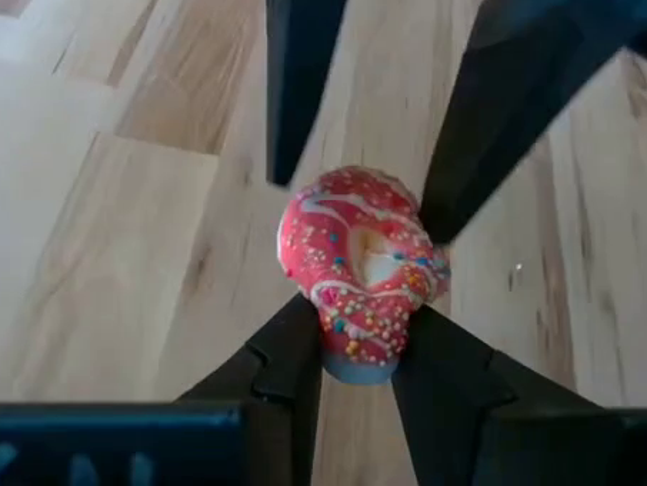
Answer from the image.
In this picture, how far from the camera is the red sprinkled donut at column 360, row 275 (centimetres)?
8.7
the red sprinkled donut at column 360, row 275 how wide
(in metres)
0.028
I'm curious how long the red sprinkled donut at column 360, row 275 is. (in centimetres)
3.9
